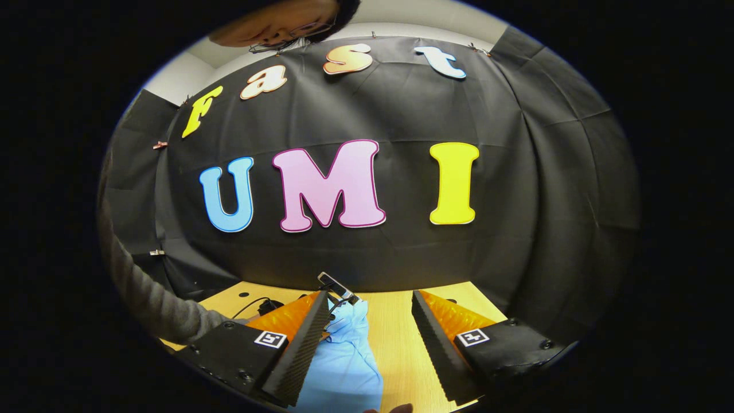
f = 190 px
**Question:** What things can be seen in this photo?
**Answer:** A two-jawed gripper, a light blue cloth item, a small dark device, cut-out letters on a black curtain, and part of a person are in view.

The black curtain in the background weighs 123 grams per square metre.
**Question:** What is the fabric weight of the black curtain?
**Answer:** 123 grams per square metre

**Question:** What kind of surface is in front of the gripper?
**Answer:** It is a light wood-coloured tabletop.

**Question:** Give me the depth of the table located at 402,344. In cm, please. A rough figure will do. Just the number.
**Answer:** 33

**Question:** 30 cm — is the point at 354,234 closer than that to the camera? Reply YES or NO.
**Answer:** NO.

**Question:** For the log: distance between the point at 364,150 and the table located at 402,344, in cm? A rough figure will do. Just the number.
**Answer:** 63

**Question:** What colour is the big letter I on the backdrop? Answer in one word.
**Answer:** Yellow

